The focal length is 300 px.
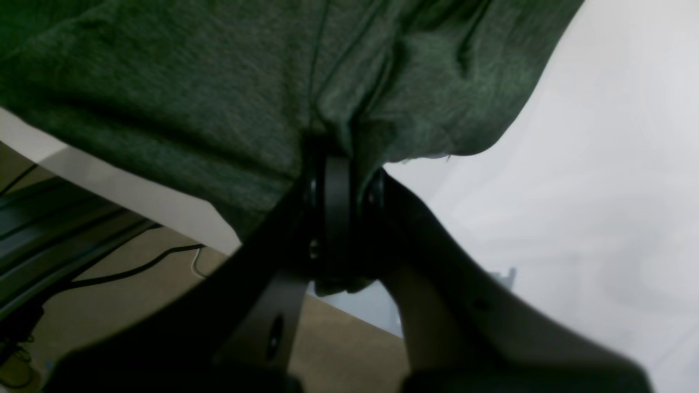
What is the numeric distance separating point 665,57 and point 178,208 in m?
0.252

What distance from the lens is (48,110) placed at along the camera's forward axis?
5.48 inches

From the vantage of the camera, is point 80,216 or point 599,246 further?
point 80,216

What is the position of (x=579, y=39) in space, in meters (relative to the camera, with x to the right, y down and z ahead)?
(0.099, -0.068, 0.128)

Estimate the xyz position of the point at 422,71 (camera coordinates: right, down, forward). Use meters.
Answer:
(0.028, -0.048, 0.115)

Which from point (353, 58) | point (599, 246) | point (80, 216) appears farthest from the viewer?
point (80, 216)

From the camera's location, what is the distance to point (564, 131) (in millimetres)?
140

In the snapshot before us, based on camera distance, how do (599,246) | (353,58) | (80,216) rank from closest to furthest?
(353,58)
(599,246)
(80,216)

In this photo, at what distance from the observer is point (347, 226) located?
0.092 metres

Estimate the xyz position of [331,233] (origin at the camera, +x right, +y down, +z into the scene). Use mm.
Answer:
(-6, 11, 93)

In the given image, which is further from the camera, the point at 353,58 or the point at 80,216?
the point at 80,216

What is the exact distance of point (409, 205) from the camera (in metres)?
0.086

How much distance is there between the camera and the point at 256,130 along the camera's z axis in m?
0.133

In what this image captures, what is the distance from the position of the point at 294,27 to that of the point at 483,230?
5.30 inches

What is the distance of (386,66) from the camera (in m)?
0.120

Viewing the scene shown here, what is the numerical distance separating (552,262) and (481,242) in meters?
0.040

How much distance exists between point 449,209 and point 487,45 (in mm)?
78

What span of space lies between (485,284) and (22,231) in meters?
0.316

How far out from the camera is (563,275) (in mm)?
165

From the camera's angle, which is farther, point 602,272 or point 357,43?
point 602,272

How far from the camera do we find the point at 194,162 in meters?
0.140

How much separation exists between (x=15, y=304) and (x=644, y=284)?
423 millimetres

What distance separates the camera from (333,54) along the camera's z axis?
12.3 cm
